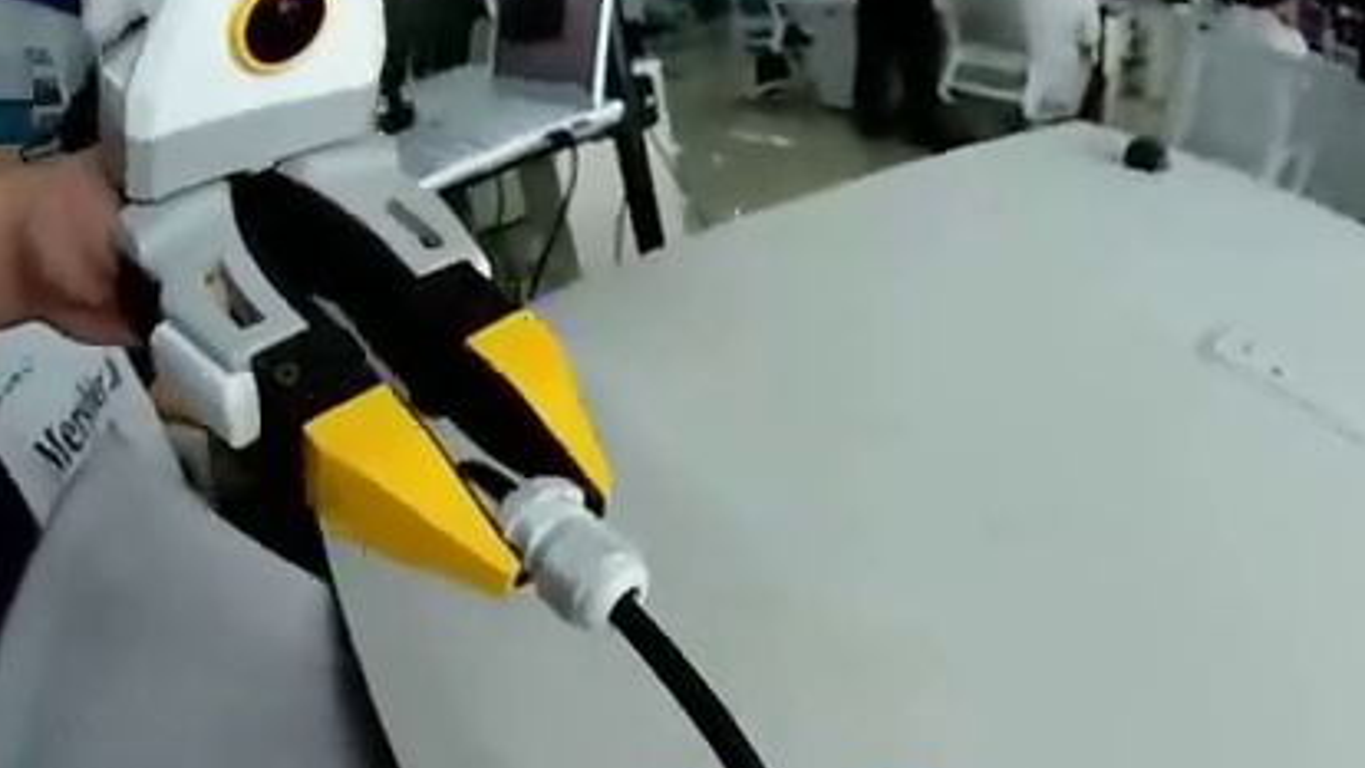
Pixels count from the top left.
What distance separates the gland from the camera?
Somewhere near 11.4 cm.

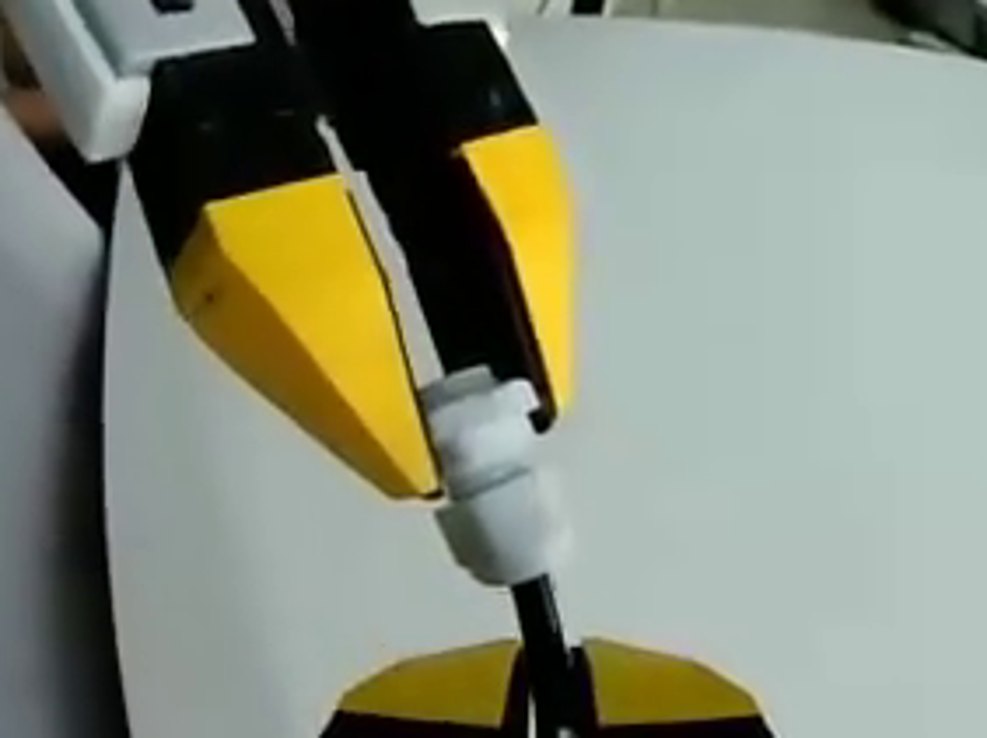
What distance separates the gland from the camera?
Somewhere near 10.4 cm.

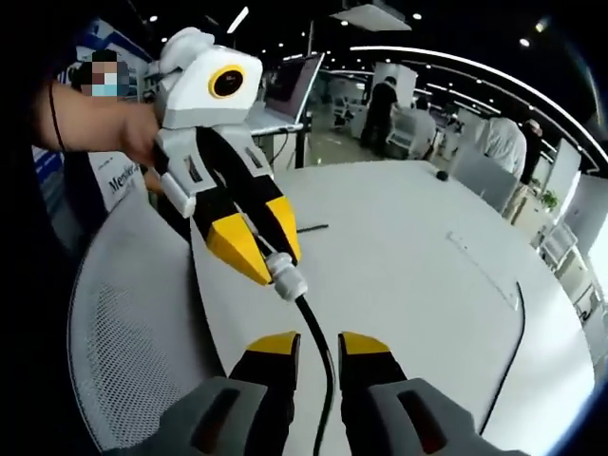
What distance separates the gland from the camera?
Somewhere near 11.9 cm.

